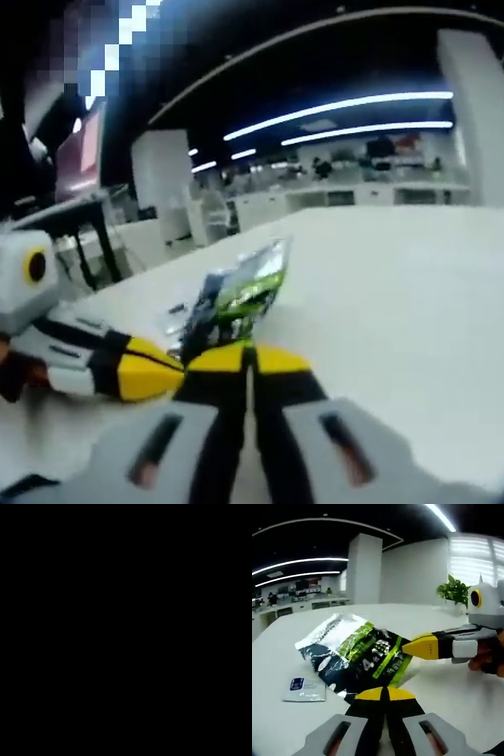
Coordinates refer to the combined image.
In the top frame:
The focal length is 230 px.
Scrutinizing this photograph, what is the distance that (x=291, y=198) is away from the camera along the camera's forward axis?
2.544m

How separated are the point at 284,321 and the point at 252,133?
5398mm

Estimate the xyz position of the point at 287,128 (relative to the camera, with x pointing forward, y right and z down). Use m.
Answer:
(4.591, 0.807, -2.802)

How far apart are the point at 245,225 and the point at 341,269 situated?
264.8 cm

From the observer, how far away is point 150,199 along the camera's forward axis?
416.7 centimetres

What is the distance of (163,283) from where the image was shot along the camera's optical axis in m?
0.354

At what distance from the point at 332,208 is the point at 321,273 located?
622 millimetres

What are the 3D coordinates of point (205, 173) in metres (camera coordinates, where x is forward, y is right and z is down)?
(5.174, -1.112, -1.896)

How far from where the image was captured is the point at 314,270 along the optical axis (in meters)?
0.304

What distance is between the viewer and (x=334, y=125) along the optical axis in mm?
4206

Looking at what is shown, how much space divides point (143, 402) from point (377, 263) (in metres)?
0.314

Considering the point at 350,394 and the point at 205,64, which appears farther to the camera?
the point at 205,64

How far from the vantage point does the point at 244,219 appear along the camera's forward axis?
2.893 meters

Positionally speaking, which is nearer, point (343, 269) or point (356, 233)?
point (343, 269)

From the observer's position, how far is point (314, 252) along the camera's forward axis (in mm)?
381

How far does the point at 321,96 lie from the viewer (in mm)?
3466

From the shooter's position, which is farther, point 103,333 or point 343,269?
point 343,269

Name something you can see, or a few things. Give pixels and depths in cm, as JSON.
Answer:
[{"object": "packet", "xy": [238, 294], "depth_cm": 17.3}]
